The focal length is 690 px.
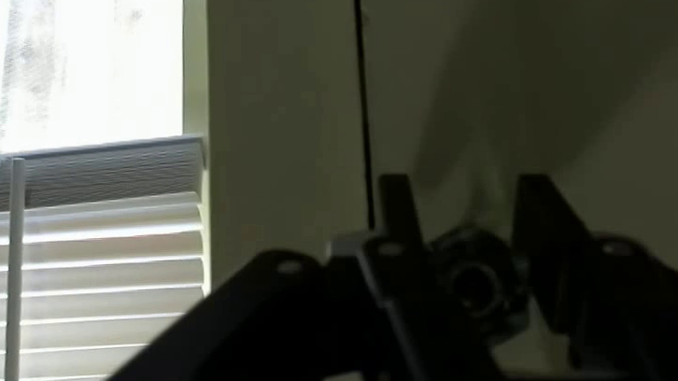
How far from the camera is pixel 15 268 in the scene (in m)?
0.533

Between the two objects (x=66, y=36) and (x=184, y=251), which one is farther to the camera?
(x=66, y=36)

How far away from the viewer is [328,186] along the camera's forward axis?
0.188 m

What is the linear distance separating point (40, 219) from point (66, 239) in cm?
2.6

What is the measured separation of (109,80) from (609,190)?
547 millimetres

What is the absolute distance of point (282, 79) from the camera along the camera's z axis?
0.638ft

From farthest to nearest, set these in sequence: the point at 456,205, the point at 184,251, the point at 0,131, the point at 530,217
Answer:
the point at 0,131 → the point at 184,251 → the point at 456,205 → the point at 530,217

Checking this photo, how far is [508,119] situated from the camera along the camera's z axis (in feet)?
0.613

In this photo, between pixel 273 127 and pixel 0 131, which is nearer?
pixel 273 127

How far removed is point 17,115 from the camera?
2.100ft

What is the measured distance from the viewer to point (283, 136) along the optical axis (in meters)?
0.192

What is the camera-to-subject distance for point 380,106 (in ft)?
0.622

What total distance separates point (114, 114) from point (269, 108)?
18.86 inches

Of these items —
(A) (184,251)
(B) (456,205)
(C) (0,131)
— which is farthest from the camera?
(C) (0,131)

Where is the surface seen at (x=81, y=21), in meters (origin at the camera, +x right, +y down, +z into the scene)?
(-0.249, -0.164, 0.652)

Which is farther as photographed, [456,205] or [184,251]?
[184,251]

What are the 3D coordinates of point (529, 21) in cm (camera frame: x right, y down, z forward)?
(5.4, -4.8, 19.1)

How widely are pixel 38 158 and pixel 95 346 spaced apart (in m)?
0.158

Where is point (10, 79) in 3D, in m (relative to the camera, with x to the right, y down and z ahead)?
(-0.314, -0.106, 0.648)

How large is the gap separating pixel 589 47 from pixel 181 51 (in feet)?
1.600

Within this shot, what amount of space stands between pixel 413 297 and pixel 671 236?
10.8 cm

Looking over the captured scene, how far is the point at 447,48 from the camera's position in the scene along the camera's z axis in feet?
0.625

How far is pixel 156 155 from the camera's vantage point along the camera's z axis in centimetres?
54.2
